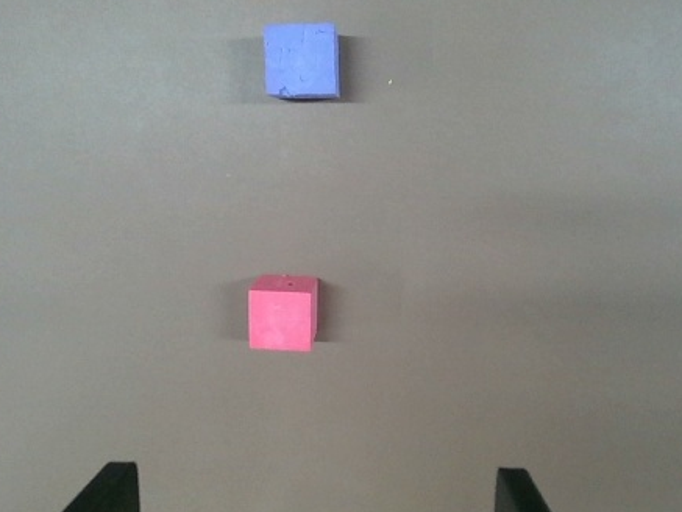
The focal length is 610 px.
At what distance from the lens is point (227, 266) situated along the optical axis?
630 millimetres

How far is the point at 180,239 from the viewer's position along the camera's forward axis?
62.7 centimetres

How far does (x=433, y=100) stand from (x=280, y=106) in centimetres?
14.8

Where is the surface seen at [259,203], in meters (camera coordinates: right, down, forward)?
(-0.082, -0.052, 0.615)

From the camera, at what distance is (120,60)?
595 millimetres

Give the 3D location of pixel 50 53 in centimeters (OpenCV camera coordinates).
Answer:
(-28.2, -19.6, 59.7)

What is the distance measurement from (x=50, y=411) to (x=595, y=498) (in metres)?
0.62

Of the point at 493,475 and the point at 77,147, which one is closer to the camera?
the point at 77,147

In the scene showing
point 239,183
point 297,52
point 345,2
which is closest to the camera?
point 297,52

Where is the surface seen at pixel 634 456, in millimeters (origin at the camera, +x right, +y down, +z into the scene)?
(322, 220, 646)

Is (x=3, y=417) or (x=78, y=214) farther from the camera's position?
(x=3, y=417)

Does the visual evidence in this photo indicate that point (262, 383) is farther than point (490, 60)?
Yes

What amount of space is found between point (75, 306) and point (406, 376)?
0.36m

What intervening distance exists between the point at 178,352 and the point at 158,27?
1.078 ft

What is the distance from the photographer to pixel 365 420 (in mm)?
655

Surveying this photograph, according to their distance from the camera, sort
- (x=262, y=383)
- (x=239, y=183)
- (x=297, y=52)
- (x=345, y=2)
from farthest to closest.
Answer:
(x=262, y=383), (x=239, y=183), (x=345, y=2), (x=297, y=52)

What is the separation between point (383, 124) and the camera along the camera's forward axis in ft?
1.94

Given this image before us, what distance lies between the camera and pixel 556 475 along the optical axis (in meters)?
0.66

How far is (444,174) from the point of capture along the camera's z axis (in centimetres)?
59.8

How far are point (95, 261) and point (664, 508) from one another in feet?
2.22

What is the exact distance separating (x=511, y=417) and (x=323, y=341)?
0.22 metres

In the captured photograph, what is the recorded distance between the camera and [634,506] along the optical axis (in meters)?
0.66

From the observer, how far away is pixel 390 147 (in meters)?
0.60
